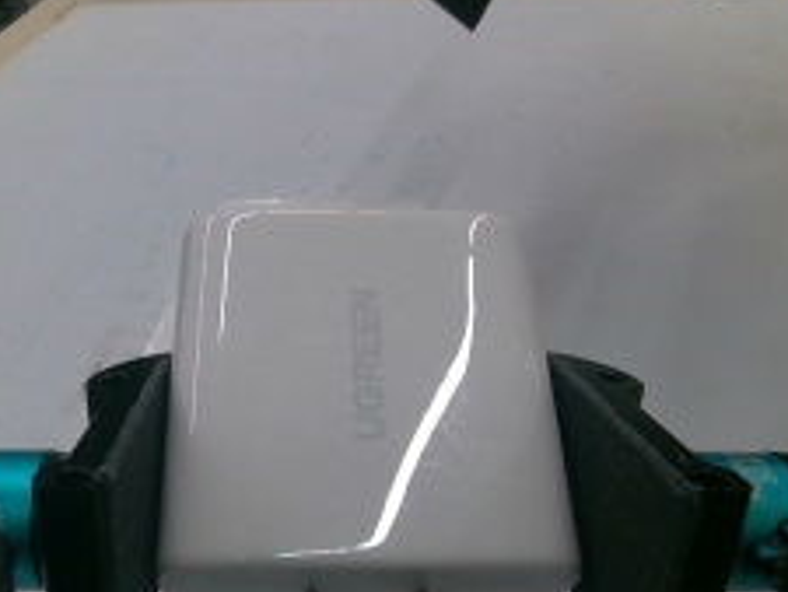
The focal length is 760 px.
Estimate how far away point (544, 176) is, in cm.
33.9
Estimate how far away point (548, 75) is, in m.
0.399
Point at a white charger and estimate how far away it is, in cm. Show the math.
Location: (365, 502)
Edges: (168, 465), (560, 477)
Apparent size = sqrt((560 - 168)^2 + (477 - 465)^2) = 392 px
Actual size ≈ 4.6 cm
Depth = focal length * actual size / apparent size = 760 * 4.6 / 392 = 8.9 cm
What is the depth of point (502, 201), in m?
0.332
